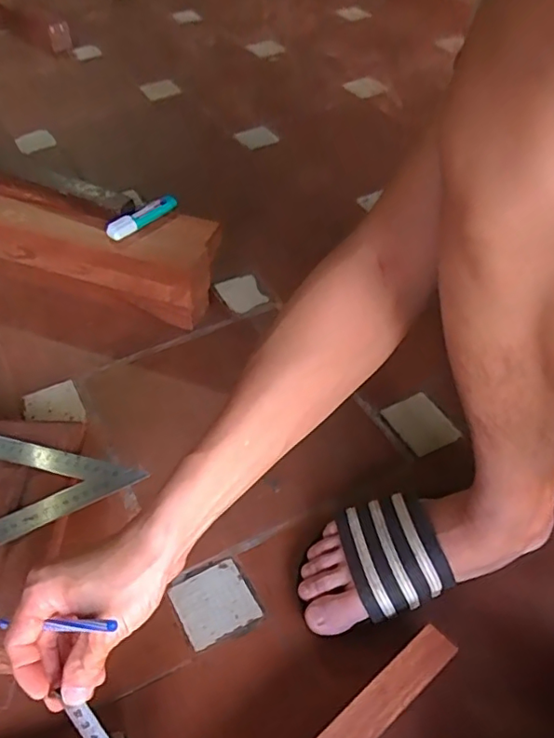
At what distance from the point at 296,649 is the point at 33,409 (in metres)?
0.41

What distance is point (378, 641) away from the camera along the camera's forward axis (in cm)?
47.4

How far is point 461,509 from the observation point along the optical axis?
0.48 m

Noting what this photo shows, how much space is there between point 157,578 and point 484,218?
0.28 meters

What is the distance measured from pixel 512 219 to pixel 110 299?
1.978 ft

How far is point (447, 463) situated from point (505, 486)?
193 millimetres

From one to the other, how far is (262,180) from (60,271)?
0.46 meters

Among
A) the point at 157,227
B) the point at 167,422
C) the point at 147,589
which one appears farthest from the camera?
the point at 157,227

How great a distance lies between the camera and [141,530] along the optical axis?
34.8 centimetres

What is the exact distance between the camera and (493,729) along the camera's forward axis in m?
0.45

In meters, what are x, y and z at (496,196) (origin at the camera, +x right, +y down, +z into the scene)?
(0.077, -0.060, 0.214)

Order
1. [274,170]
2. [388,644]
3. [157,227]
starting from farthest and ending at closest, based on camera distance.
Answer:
[274,170]
[157,227]
[388,644]

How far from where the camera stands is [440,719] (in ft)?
1.47

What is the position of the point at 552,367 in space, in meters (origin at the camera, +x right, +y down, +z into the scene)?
(0.135, 0.001, 0.290)

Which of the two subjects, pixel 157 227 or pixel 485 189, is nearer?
pixel 485 189

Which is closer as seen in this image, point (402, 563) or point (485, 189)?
point (485, 189)

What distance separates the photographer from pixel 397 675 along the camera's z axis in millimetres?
414

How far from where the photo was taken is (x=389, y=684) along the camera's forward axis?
0.41 meters

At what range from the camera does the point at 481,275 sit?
254mm

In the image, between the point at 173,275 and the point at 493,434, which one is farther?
the point at 173,275

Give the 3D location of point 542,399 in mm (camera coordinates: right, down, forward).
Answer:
(146, 19, 324)

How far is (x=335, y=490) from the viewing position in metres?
0.58

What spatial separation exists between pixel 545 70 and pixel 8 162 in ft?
3.62
